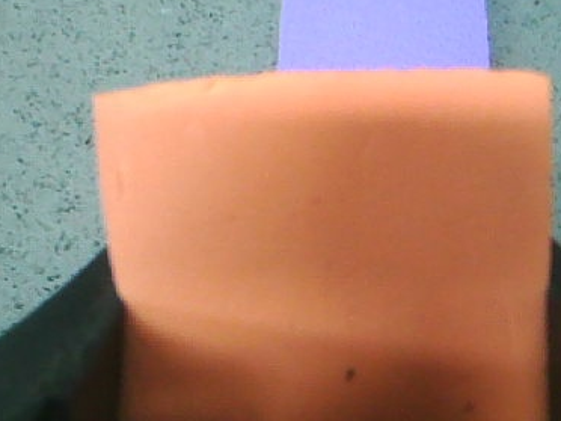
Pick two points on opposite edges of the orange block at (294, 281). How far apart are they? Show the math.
True size ≈ 5.4 cm
Opposite edges: (115, 281), (546, 281)
Apparent size = 546 − 115 = 431 px
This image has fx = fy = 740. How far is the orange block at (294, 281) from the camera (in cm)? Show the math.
Distance from the camera = focal length × true size / apparent size = 740 × 5.4 / 431 = 9.3 cm
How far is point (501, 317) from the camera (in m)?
0.086
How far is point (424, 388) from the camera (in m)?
0.091
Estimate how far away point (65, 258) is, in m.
0.247
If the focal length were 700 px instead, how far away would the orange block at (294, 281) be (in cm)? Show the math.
Distance from the camera = focal length × true size / apparent size = 700 × 5.4 / 431 = 8.8 cm
